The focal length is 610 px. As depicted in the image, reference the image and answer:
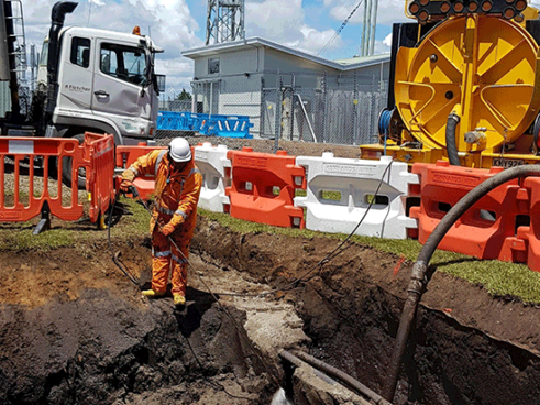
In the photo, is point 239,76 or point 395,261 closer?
point 395,261

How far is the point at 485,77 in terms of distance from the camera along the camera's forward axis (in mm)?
8588

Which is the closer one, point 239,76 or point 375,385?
point 375,385

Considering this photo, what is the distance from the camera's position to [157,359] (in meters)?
6.55

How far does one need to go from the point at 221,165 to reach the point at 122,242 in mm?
2403

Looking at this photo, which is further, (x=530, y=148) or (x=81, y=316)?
(x=530, y=148)

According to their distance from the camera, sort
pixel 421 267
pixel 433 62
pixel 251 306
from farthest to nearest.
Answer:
pixel 433 62 → pixel 251 306 → pixel 421 267

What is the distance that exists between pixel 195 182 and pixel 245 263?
2225 millimetres

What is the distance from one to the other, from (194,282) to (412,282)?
10.2 feet

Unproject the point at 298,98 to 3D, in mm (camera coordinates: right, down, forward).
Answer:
(1123, -4093, 24208)

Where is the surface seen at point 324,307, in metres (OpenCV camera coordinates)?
(0.65, 1.24, 7.30)

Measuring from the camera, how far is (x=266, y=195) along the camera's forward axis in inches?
356

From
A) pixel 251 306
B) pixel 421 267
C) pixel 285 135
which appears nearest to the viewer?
pixel 421 267

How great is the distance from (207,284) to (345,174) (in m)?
2.33

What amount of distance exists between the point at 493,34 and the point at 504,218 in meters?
3.19

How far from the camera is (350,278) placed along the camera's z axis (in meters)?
7.25

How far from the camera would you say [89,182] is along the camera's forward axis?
7.80 metres

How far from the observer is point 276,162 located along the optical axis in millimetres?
8620

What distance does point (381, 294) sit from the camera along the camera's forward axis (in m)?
6.77

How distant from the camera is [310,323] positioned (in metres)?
7.17

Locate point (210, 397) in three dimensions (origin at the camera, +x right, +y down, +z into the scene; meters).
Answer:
(-0.63, 2.05, 6.45)

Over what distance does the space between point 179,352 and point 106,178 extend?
3167 millimetres

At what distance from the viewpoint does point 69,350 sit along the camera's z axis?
611 centimetres
